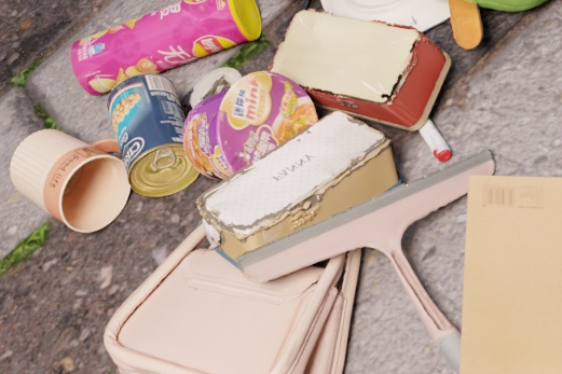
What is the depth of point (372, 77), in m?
0.92
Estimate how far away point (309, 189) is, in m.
0.84
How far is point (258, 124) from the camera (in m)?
0.90
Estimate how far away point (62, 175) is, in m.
1.00
